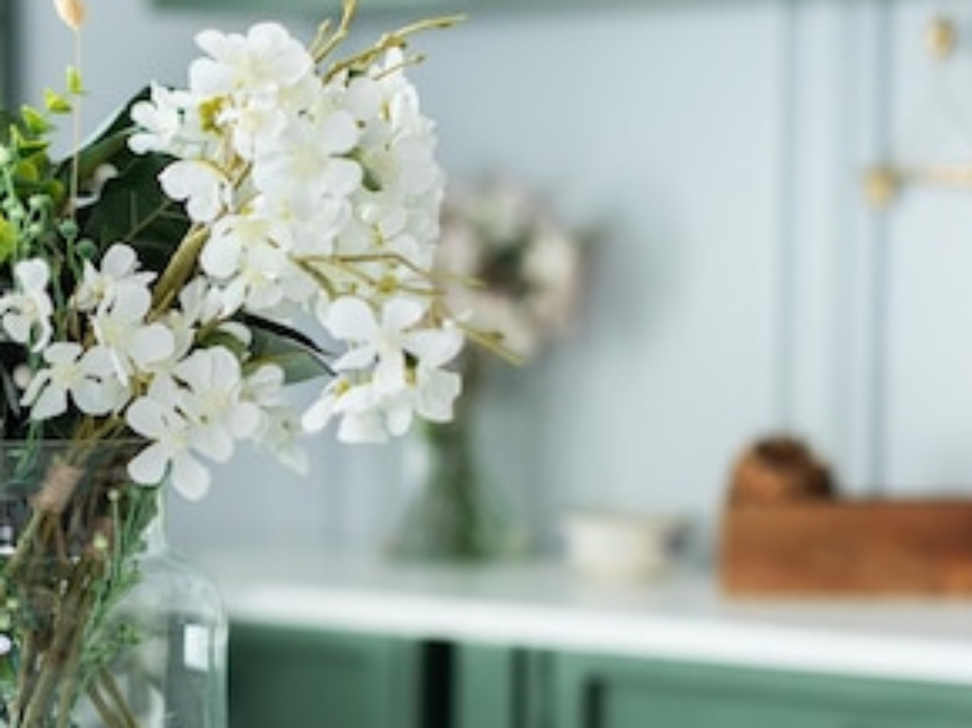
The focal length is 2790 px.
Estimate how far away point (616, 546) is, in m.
3.514
